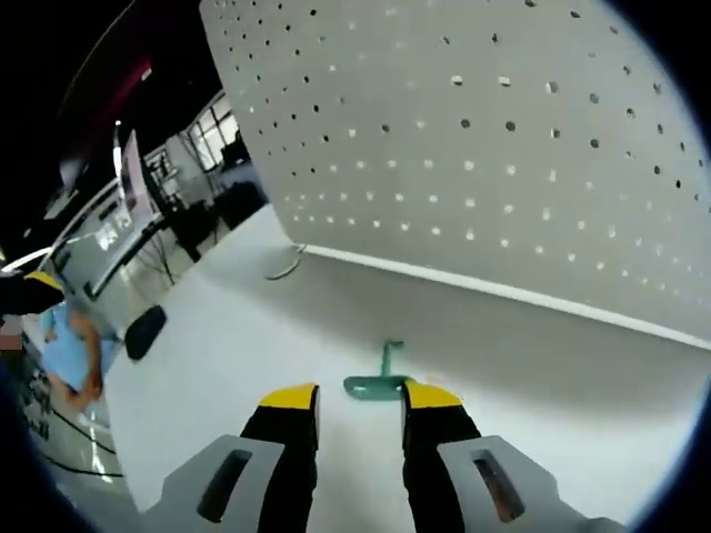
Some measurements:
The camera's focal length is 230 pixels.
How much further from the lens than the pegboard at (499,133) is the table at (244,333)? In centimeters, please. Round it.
The table at (244,333) sits 11 cm further back.

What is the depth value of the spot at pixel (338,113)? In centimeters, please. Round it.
About 14 cm.

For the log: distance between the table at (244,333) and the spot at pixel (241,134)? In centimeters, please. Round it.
About 21 cm apart.

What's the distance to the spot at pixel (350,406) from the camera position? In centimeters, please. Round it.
About 13 cm.

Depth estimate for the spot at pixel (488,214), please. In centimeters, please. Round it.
I'd say 13 cm.

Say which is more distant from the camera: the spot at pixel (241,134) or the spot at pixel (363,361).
Farther: the spot at pixel (241,134)

